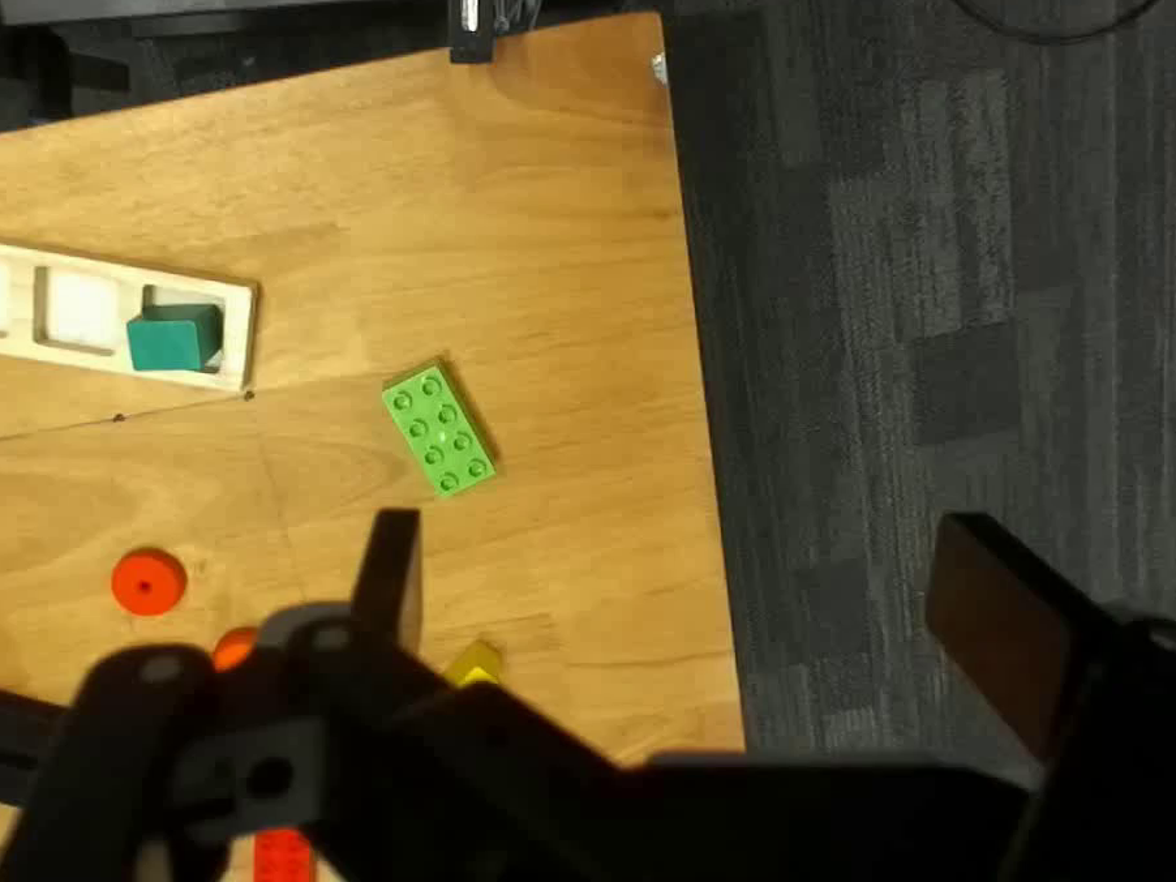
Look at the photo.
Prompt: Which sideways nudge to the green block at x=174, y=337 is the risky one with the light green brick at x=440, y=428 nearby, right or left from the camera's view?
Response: right

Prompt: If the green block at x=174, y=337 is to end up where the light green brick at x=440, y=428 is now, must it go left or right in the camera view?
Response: right

